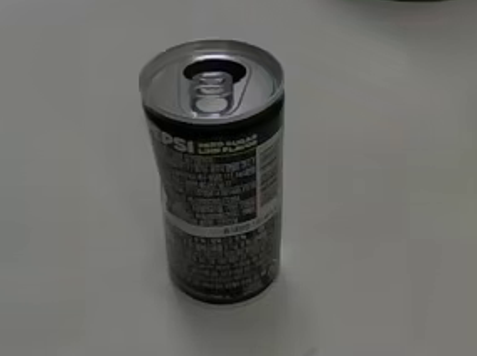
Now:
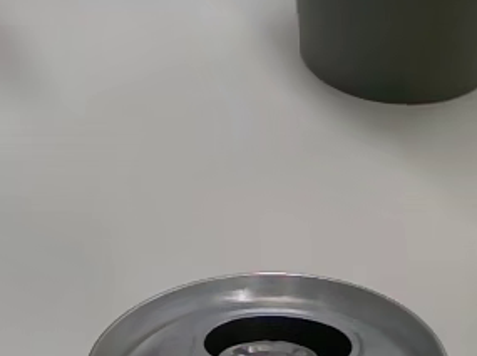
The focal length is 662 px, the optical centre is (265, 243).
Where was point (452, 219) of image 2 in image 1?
[432, 88]
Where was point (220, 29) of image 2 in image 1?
out of view
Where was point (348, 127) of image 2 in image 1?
[345, 16]
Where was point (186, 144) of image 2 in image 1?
[193, 19]
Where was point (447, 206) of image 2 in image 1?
[429, 78]
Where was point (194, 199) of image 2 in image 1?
hidden
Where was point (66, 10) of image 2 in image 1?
out of view
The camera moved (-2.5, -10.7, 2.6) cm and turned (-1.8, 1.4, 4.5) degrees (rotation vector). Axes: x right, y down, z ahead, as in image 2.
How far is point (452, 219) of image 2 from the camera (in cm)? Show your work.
Match in image 1: (432, 88)
Lens distortion: small
Corrected for the turn = (432, 88) rotated by (1.8, -1.4, -4.5) degrees = (403, 55)
Parallax in y = 55 - 219 = -164 px
Pixels from centre = 55 - 243 = -188 px
Depth = (focal length * move down - pixels from centre * move ahead) / parallax = (662 * (-10.7) - (-188) * 2.6) / (-164) = (-7083.4 - (-488.8)) / (-164) = -6594.6 / (-164) = 40.2 cm
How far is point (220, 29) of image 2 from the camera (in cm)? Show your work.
Match in image 1: out of view, so can't triangulate
Depth by eye ≈ 54.2 cm
